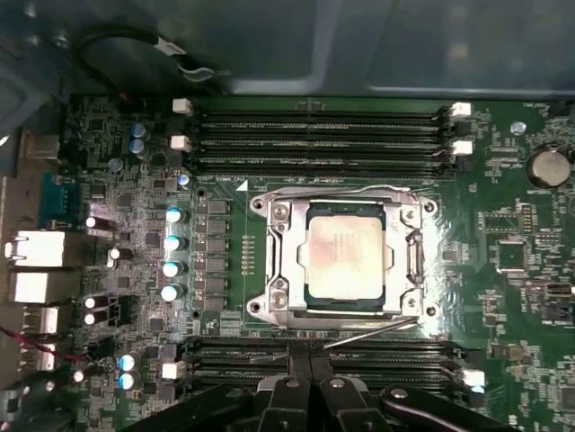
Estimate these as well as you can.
* **point x=546, y=207 distance to camera:** 19.6 cm
* **point x=135, y=407 depth estimate:** 18.7 cm
* **the cpu cover at x=282, y=256 depth:** 18.9 cm
* **farther of point x=144, y=24 and point x=341, y=202:** Point x=341, y=202
* **camera range to point x=77, y=385:** 18.8 cm
* **depth at point x=234, y=237:** 19.6 cm
